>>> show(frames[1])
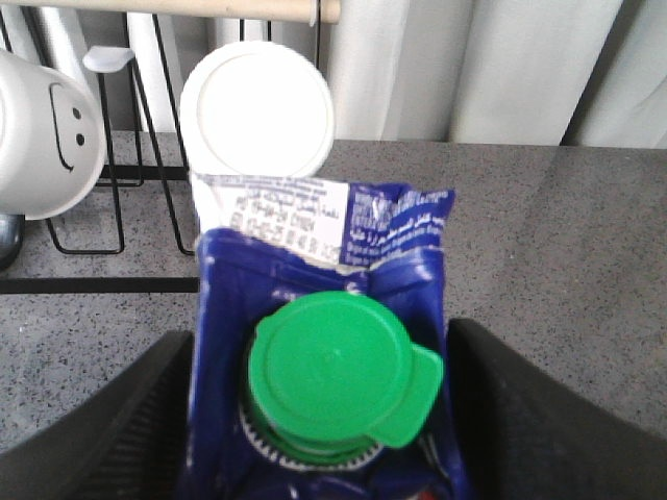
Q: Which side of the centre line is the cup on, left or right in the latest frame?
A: Left
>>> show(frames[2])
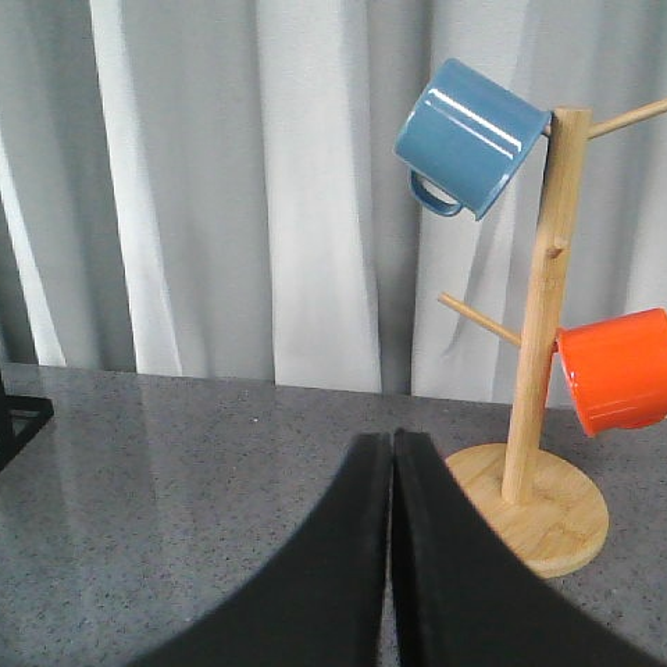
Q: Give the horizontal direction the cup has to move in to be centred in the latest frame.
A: Left
